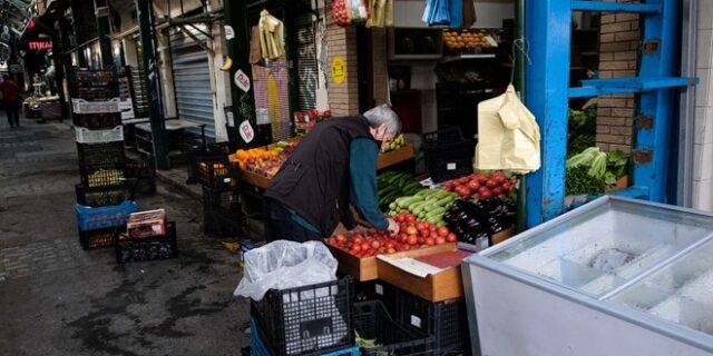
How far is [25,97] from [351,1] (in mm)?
43257

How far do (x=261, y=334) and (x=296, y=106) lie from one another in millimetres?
7365

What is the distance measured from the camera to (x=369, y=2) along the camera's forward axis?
246 inches

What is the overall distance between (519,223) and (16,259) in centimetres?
665

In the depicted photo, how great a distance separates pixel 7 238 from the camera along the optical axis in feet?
27.4

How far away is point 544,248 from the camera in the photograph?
3.21 metres

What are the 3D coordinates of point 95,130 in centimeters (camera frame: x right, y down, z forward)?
(-360, -65, 777)

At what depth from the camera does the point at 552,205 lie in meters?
3.48

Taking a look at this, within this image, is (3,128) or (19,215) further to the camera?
(3,128)

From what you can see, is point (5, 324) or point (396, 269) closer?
point (396, 269)

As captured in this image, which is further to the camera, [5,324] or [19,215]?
[19,215]

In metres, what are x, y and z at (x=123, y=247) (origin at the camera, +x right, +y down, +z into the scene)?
(-2.88, 0.86, 6.96)

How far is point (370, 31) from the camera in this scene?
809cm

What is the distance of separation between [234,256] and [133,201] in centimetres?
201

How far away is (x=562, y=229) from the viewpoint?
3309 millimetres

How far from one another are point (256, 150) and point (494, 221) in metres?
4.76

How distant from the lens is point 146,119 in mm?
15734

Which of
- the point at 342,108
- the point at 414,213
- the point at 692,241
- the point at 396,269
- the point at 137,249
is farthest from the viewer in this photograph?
the point at 342,108

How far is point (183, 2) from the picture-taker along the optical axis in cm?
1397

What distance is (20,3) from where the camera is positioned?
2697cm

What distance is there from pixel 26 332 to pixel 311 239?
3.14 meters

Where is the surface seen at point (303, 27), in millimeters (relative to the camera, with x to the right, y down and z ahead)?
(-912, -2602, 9727)

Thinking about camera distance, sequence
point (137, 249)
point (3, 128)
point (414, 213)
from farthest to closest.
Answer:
1. point (3, 128)
2. point (137, 249)
3. point (414, 213)
